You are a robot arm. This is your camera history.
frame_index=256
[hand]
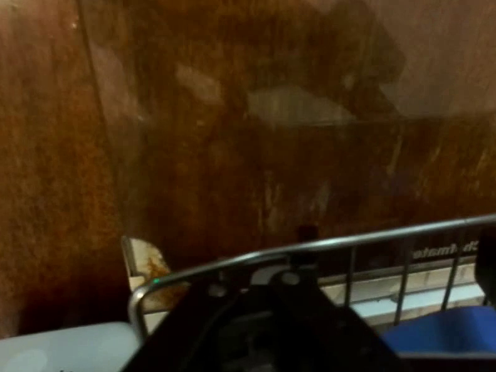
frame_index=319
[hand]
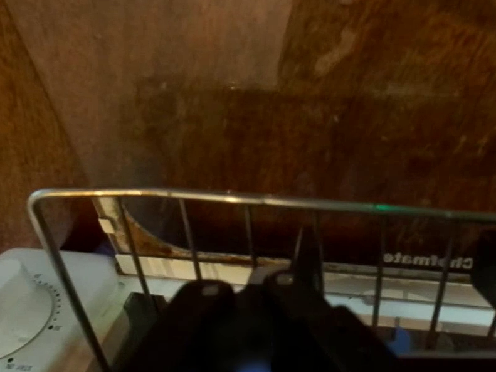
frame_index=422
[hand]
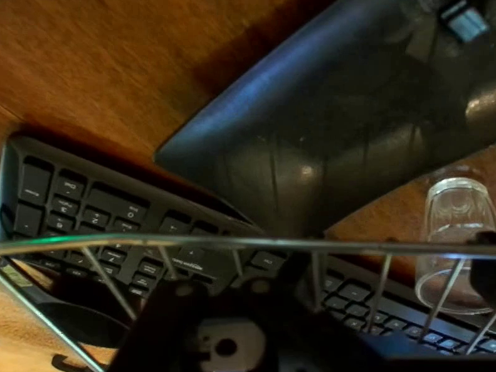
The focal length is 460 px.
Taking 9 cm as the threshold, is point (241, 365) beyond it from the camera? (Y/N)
Y
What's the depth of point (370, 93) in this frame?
about 19.2 cm
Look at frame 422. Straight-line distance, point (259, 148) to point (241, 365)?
about 12.4 cm
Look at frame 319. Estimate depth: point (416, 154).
about 18.3 cm
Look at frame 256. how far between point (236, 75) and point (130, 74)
about 3.7 cm
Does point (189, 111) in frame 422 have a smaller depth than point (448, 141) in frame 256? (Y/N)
N
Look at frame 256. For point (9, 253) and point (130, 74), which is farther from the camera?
point (9, 253)
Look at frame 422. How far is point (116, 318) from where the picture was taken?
about 39.3 cm
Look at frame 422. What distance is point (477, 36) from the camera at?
about 16.4 cm
